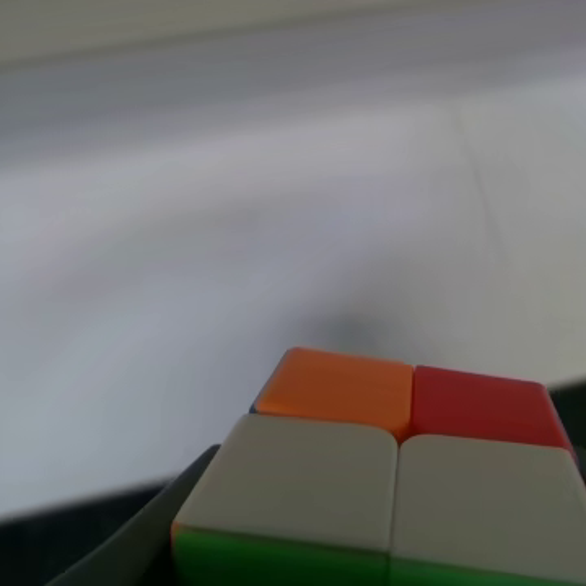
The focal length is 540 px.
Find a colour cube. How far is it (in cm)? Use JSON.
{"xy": [393, 479], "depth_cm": 7.3}
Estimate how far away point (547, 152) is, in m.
0.25
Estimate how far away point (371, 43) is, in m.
0.27
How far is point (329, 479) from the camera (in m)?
0.07
